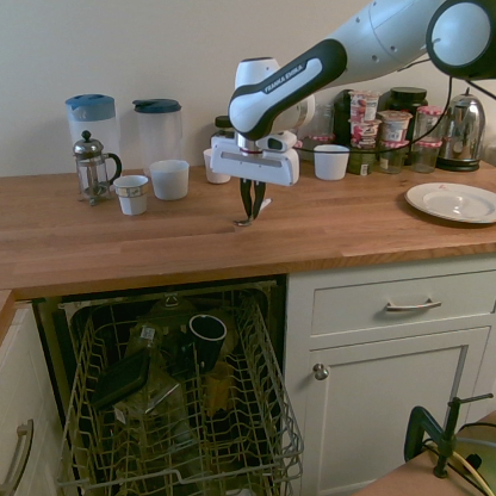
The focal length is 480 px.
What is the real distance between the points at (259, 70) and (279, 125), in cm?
13.3
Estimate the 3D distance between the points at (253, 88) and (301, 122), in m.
0.130
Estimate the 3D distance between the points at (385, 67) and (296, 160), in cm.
31.5
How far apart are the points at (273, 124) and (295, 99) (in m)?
0.078
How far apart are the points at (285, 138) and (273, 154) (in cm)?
3.9
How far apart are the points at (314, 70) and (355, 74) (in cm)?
6.4
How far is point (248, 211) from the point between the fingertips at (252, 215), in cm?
1.7
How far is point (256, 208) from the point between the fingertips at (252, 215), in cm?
3.2
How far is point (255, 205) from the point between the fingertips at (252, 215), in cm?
3.5
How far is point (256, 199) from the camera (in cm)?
106.6
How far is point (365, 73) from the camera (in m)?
0.731
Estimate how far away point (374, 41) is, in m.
0.694
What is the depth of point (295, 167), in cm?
99.5
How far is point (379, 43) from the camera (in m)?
0.692
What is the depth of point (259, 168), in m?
1.023
